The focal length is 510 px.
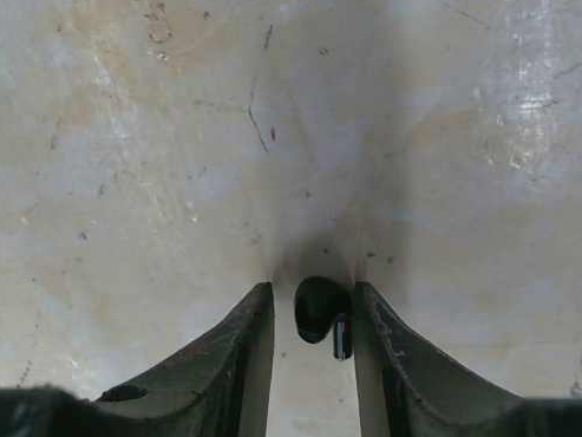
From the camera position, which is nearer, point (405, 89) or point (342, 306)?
point (405, 89)

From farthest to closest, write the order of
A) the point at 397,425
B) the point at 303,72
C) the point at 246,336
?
1. the point at 303,72
2. the point at 246,336
3. the point at 397,425

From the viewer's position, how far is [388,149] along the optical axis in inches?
5.01

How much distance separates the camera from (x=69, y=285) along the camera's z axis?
0.168 m

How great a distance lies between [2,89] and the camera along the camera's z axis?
0.139 meters

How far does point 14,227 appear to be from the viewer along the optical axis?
6.30 inches

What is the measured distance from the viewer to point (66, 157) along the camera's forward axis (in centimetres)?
14.5

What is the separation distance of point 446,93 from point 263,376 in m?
0.078

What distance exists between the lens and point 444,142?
12.4 centimetres

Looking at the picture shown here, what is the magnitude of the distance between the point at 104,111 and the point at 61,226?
0.041 metres

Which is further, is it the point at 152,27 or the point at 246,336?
the point at 152,27

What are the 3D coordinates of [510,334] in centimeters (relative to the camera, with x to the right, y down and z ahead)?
(6.6, 3.5, 14.7)

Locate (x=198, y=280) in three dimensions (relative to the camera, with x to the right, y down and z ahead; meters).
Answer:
(-0.028, 0.019, 0.158)

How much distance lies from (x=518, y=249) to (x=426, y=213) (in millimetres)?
27

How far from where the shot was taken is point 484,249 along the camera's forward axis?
0.445 feet

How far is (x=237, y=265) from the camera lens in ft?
0.500

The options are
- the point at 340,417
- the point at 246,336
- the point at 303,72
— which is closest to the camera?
the point at 246,336

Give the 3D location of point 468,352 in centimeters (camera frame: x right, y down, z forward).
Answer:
(5.5, 4.1, 15.3)

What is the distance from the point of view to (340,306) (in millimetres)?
149

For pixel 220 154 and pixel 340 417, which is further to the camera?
pixel 340 417

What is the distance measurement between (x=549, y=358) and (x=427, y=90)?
91mm

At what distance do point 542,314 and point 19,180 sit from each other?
0.156m
